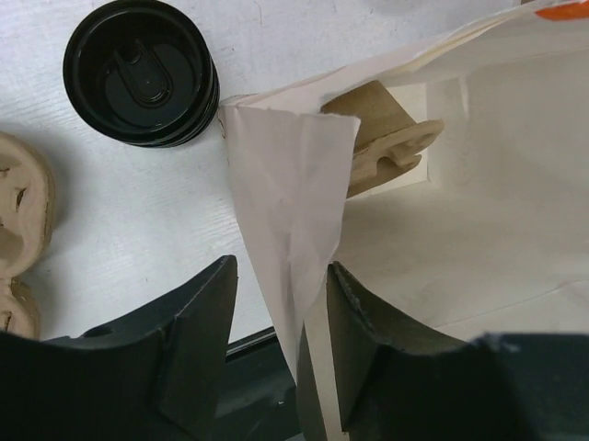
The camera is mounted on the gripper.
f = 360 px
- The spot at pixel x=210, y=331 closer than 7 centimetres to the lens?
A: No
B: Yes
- A
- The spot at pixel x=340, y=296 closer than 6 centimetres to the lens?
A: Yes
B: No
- B
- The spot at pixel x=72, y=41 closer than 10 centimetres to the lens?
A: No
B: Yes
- A
